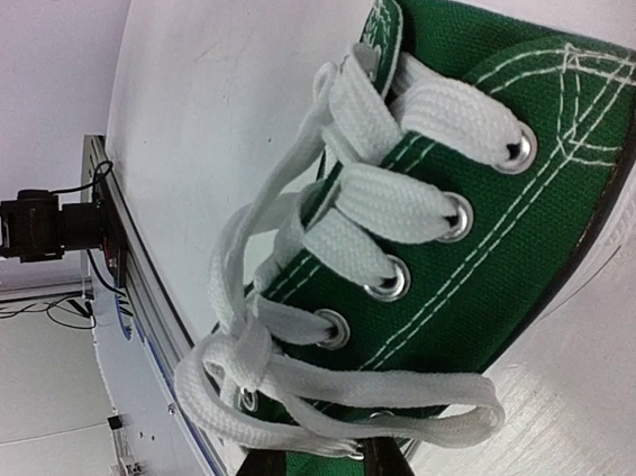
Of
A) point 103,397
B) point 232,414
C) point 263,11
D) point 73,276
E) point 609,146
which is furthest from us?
point 103,397

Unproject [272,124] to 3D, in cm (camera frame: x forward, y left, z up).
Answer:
(18.9, 2.3, 5.7)

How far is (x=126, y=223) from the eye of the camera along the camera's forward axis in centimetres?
42.0

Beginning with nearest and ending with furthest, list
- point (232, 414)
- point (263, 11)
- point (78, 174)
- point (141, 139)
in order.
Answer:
point (232, 414) < point (263, 11) < point (141, 139) < point (78, 174)

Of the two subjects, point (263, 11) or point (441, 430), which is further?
point (263, 11)

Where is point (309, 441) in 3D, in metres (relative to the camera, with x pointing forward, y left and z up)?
(0.082, 0.002, -0.047)

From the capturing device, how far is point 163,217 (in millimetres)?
329

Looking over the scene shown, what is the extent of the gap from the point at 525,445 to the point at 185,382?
10.3 cm

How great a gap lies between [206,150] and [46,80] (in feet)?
1.419

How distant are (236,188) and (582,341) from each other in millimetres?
189

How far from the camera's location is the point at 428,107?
0.062 metres

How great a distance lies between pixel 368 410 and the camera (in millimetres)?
84

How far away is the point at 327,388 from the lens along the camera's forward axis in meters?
0.078

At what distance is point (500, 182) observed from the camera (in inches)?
2.41

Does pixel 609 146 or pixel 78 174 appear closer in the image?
pixel 609 146

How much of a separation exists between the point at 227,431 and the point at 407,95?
80 millimetres

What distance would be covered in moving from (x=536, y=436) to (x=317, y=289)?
0.086m

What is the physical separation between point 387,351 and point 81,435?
6.196 feet

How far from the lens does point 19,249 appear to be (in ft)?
1.175

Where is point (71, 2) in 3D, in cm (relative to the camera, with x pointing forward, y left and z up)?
(40.8, 35.7, 33.9)

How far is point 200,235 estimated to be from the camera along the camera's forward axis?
26.6 centimetres

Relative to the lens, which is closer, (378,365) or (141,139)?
(378,365)

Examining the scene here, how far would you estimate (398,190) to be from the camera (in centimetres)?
6.5
